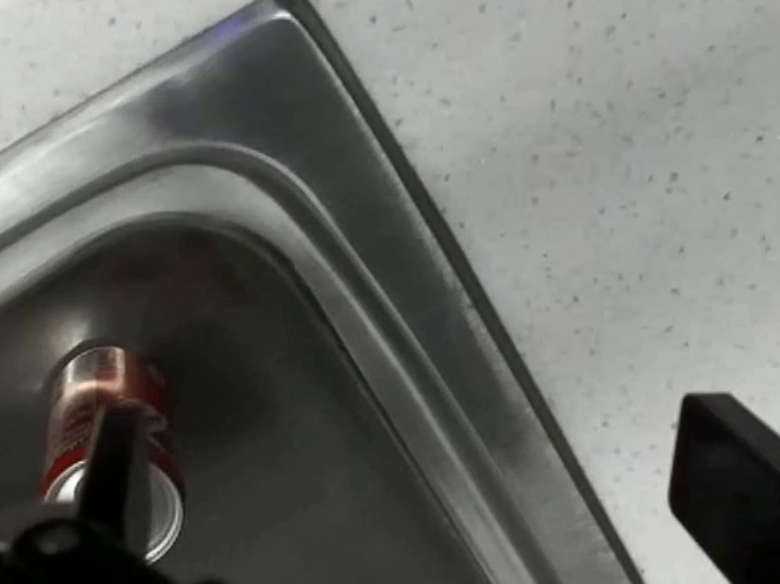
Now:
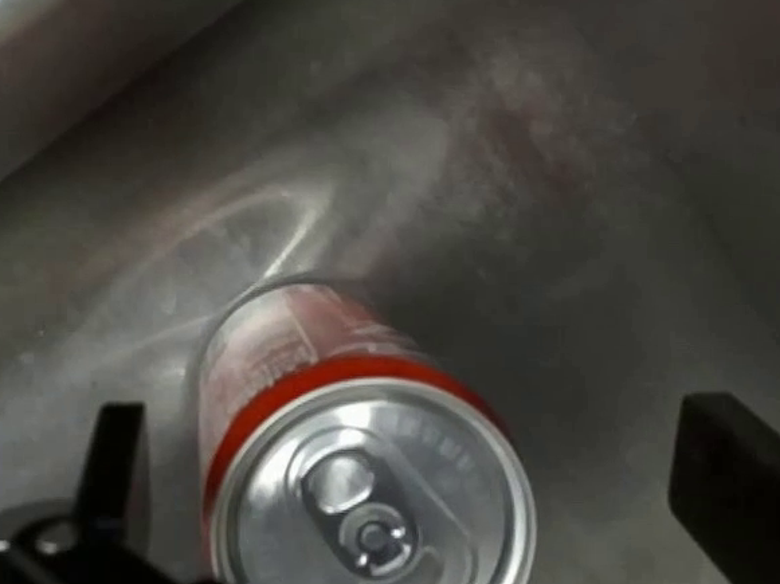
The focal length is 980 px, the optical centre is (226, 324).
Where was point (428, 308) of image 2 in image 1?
[182, 357]
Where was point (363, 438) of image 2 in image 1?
hidden
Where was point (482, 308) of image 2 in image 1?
[212, 358]
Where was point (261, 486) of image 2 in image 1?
[65, 491]
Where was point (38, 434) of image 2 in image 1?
out of view
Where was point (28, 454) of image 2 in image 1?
out of view
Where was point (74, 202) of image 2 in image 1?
out of view
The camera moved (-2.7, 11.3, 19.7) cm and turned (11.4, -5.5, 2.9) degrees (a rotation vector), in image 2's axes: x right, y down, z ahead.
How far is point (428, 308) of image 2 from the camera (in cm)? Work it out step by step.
In image 1: (182, 357)
Lens distortion: small
With the camera's turn undone = (182, 357) rotated by (-11.4, 5.5, -2.9) degrees = (283, 556)
Disparity in y = 556 - 308 = 248 px
Pixels from centre = 556 - 324 = 232 px
Depth = (focal length * move down - pixels from centre * move ahead) / disparity = (980 * 11.3 - 232 * 19.7) / 248 = (11074 - 4570.4) / 248 = 6503.6 / 248 = 26.2 cm
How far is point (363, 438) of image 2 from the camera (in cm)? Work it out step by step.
In image 1: hidden, so can't triangulate
Depth by eye: about 16.1 cm
